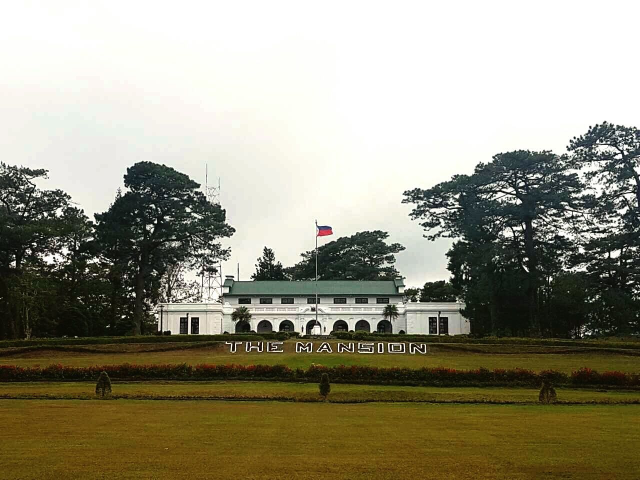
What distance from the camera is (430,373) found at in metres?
27.4

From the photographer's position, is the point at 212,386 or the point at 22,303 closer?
the point at 212,386

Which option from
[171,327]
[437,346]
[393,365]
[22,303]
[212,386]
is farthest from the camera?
[171,327]

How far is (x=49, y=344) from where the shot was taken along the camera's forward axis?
39.4 metres

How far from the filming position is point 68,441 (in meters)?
11.6

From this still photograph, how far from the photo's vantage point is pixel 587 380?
26.6 meters

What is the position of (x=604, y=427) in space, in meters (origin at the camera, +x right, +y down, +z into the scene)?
(6.07, 3.99, 14.16)

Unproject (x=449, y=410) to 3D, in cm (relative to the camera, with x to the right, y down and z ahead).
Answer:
(352, 463, 1808)

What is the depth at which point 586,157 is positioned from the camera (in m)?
50.4

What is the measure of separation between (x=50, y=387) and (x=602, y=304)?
118 ft

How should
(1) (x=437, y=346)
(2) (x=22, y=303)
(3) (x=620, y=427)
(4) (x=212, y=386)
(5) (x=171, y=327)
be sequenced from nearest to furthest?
(3) (x=620, y=427)
(4) (x=212, y=386)
(1) (x=437, y=346)
(2) (x=22, y=303)
(5) (x=171, y=327)

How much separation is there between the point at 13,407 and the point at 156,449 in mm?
8593

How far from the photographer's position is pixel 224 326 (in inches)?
2458

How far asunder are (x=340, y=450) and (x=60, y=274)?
170 ft

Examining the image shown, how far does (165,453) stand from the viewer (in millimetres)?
10586

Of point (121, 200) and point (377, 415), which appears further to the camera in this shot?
point (121, 200)

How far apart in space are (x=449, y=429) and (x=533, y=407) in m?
6.23

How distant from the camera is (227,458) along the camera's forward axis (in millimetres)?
10266

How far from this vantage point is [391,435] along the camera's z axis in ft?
42.0

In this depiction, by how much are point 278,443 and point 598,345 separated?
32.7 meters

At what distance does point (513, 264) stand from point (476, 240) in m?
3.84

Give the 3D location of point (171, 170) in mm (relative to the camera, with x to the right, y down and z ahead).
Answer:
(-13114, -6170, 58781)

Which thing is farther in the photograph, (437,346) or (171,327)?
(171,327)
